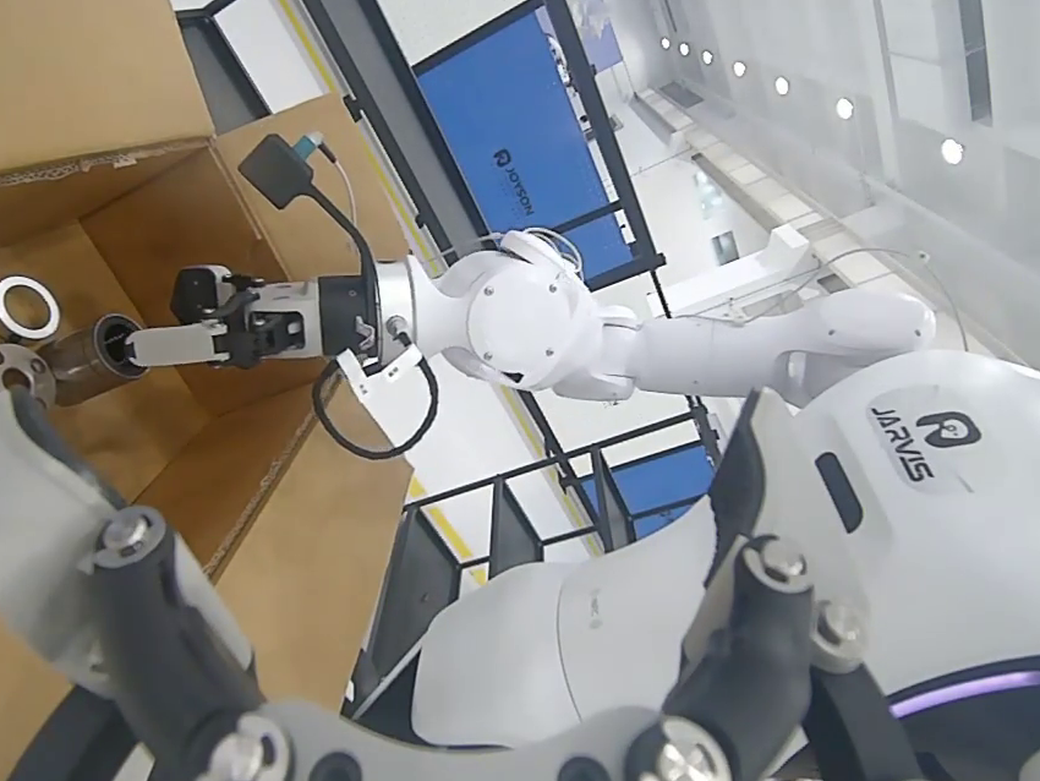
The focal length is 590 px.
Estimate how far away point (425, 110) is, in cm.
123.4
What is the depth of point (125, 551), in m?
0.07
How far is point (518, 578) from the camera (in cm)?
61.9
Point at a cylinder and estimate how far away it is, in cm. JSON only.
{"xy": [89, 361], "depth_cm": 39.5}
